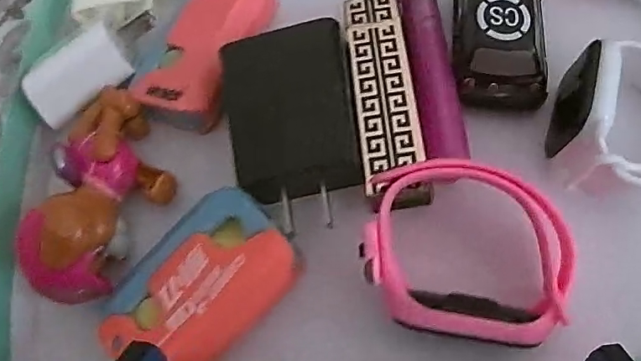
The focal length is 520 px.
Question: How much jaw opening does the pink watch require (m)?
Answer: 0.061 meters

